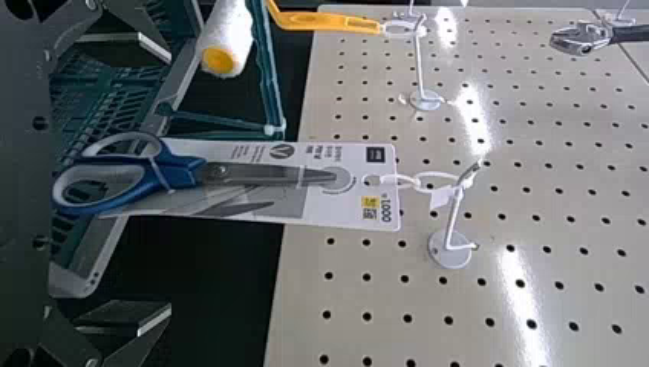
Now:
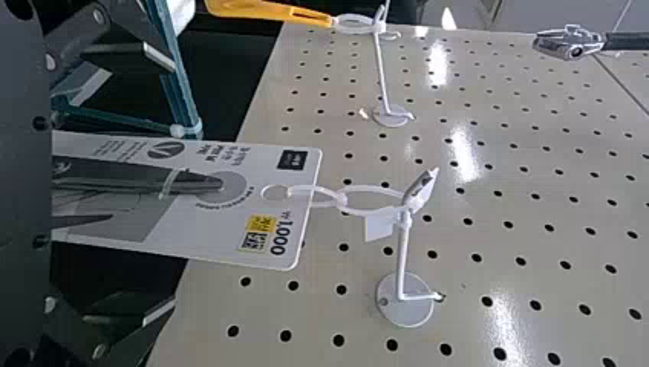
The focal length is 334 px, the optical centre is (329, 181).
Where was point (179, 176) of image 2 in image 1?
[306, 172]
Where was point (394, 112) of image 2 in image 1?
[428, 97]
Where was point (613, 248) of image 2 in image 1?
[609, 205]
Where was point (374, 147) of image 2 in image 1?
[414, 129]
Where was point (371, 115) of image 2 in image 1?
[408, 101]
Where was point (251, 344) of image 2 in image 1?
[342, 284]
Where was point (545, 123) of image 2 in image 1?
[558, 99]
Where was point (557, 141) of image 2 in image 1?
[569, 116]
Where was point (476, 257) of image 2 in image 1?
[501, 216]
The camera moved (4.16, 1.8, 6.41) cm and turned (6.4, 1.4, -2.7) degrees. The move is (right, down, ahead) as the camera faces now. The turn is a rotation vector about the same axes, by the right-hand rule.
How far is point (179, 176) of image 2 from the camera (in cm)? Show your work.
Match in image 1: (306, 172)
Lens distortion: small
With the camera's turn undone = (306, 172) rotated by (-6.4, -1.4, 2.7) degrees = (297, 208)
Disparity in x = 297 - 179 = 118 px
Pixels from centre = 297 - 329 = -32 px
Depth = (focal length × move right - pixels from centre × move ahead) / disparity = (334 × 4.16 - (-32) × 6.41) / 118 = (1389.44 - (-205.12)) / 118 = 1594.56 / 118 = 13.5 cm
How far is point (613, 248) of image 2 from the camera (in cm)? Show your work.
Match in image 1: (609, 205)
Lens distortion: small
With the camera's turn undone = (609, 205) rotated by (-6.4, -1.4, 2.7) degrees = (598, 255)
Disparity in x = 598 - 613 = -15 px
Pixels from centre = 598 - 329 = 269 px
Depth = (focal length × move right - pixels from centre × move ahead) / disparity = (334 × 4.16 - 269 × 6.41) / (-15) = (1389.44 - 1724.29) / (-15) = -334.85 / (-15) = 22.3 cm
